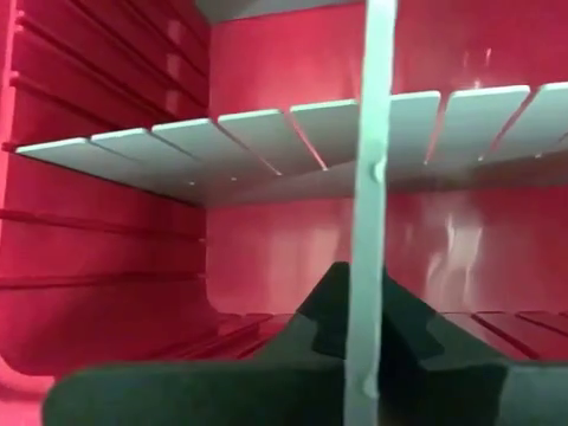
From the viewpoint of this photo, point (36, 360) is 153 millimeters away.
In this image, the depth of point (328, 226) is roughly 249 millimeters.
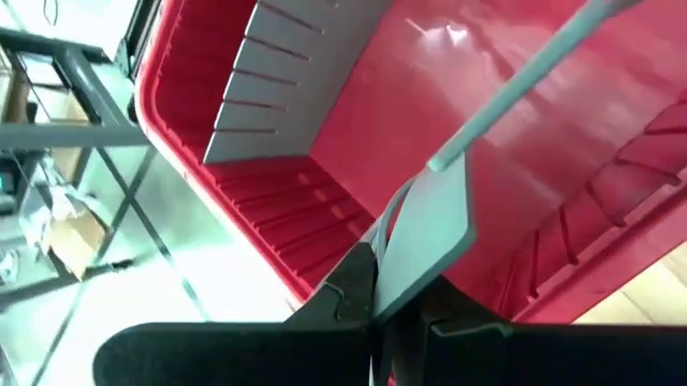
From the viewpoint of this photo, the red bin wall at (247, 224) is 332 millimeters away.
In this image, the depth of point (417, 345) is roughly 66 millimeters.
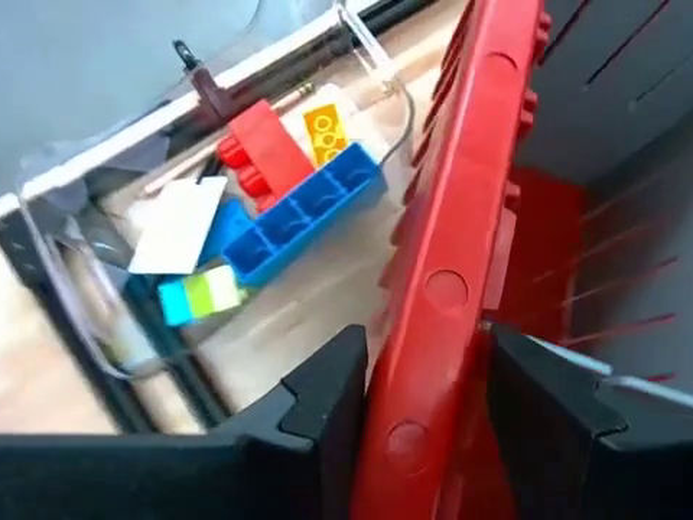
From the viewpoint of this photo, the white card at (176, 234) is 392 millimeters away.
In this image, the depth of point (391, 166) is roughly 421 millimeters.
